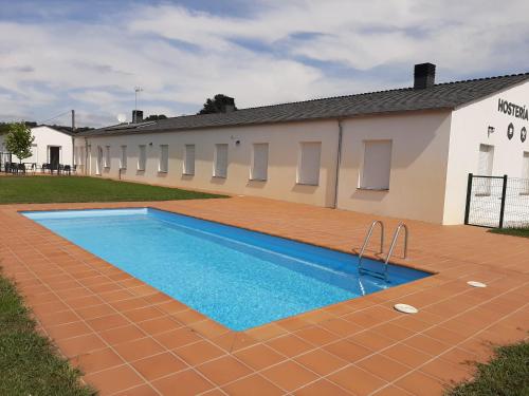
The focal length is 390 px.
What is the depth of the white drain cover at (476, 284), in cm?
505.5
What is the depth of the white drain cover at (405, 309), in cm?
399.4
